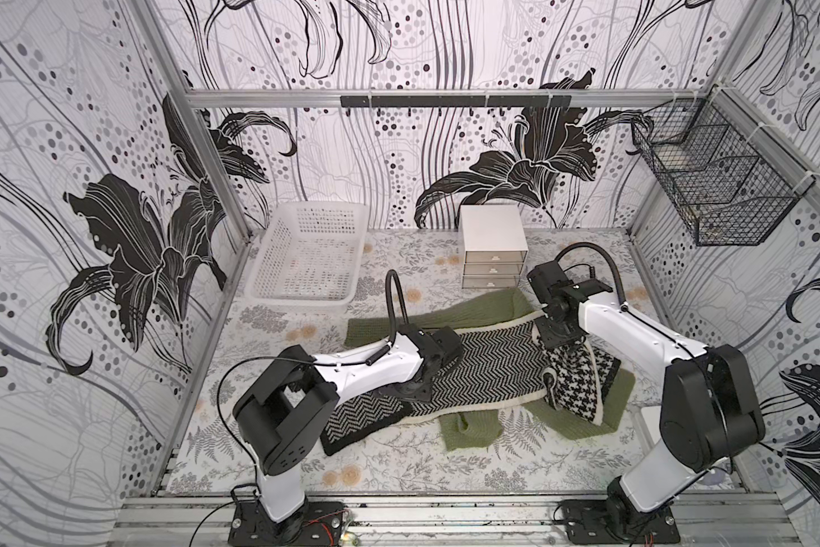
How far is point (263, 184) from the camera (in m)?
1.14
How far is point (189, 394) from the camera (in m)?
0.97
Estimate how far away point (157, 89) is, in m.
0.86
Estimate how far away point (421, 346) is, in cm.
63.6
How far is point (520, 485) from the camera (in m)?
0.80
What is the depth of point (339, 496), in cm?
79.1
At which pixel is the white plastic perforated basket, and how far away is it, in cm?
(305, 253), 116.9 cm
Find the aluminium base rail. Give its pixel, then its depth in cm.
(696, 518), 76.4 cm
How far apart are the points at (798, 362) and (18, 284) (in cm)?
125.3
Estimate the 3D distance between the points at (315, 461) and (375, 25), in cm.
89.3
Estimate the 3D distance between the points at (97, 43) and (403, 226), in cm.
79.5
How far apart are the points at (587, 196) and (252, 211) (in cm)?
97.9
